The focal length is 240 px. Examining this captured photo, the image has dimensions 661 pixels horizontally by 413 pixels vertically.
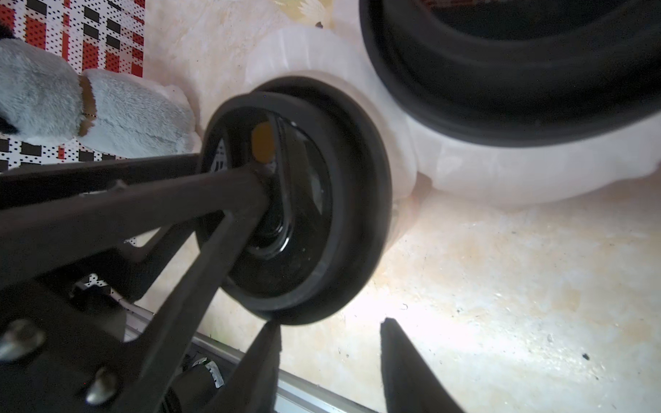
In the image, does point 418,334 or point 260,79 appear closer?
point 260,79

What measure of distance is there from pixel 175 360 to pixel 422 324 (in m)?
0.222

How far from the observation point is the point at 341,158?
0.253 feet

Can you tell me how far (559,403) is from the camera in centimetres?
19.1

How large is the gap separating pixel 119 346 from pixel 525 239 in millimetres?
256

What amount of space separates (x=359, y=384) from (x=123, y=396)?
0.258m

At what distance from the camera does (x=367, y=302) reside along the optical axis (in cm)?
26.4

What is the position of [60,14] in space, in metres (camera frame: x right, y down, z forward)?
(-0.479, -0.318, 0.422)

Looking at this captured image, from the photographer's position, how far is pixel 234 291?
9.4cm

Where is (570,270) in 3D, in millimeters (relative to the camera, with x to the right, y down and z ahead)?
(184, 46, 188)

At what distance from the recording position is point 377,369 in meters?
0.258

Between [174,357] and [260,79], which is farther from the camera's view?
[260,79]

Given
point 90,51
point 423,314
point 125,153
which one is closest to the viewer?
point 423,314

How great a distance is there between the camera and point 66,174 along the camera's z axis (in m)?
0.092

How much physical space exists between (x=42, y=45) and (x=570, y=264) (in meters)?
0.768

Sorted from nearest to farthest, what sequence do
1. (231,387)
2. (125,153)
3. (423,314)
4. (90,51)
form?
1. (231,387)
2. (423,314)
3. (125,153)
4. (90,51)

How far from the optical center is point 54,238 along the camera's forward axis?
54mm

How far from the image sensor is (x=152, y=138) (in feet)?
1.139

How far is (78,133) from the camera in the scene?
0.318 meters

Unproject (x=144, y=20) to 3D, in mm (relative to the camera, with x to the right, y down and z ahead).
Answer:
(-378, -353, 484)

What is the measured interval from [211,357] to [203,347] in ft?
0.084

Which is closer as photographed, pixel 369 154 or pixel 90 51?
pixel 369 154

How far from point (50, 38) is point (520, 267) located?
0.748 m
